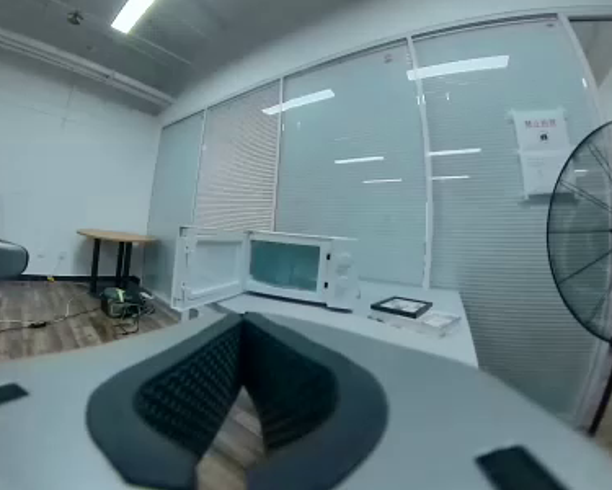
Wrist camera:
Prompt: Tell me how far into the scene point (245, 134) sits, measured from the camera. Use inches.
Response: 78 inches or so.

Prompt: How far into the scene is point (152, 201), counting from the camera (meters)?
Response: Roughly 2.77 meters.

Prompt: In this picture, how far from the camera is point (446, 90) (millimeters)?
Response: Maybe 1223 millimeters.

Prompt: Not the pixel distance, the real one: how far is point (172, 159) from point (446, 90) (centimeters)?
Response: Just about 281 centimeters.

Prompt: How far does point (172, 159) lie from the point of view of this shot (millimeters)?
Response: About 2556 millimeters.

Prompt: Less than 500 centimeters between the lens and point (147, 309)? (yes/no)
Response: yes

